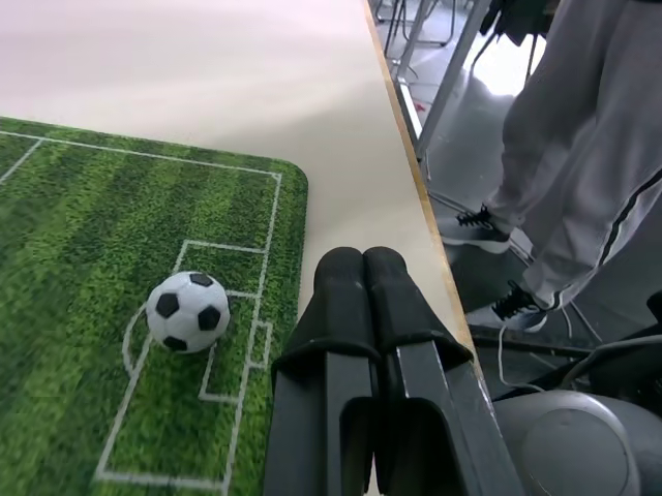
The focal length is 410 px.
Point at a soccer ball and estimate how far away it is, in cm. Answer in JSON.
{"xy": [187, 310], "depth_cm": 12.2}
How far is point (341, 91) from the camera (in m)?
0.27
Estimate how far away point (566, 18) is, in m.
0.81
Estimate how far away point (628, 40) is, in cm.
70.6
